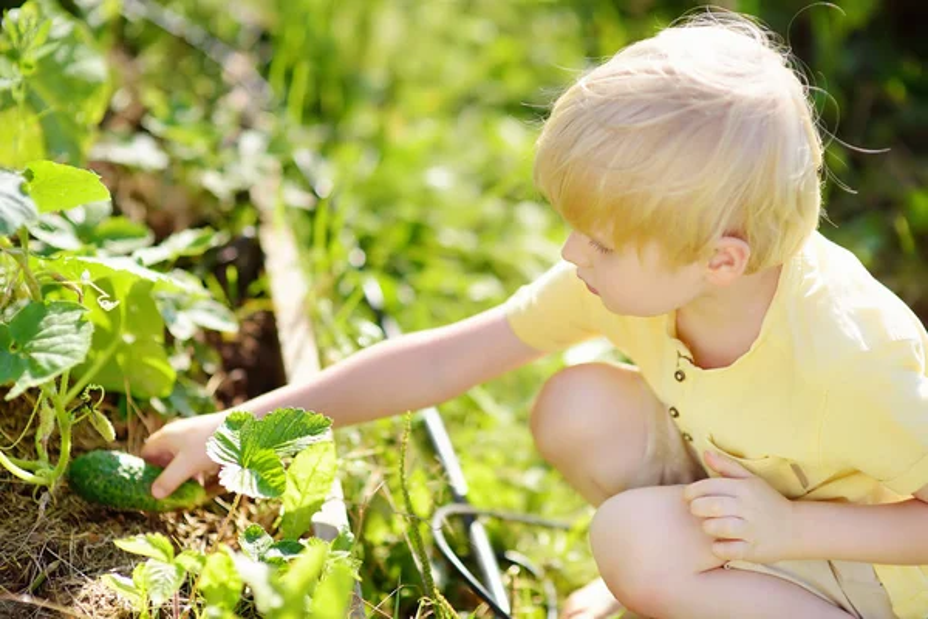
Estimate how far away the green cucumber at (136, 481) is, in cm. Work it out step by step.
Edge pixels: (69, 463), (206, 500)
Real span ≈ 10.0 cm
Span in pixels = √((206 − 69)² + (500 − 463)²) = 142 px
Focal length ≈ 2060 px
Distance from the camera = focal length × real span ÷ span in pixels = 2060 × 10.0 ÷ 142 = 145.1 cm
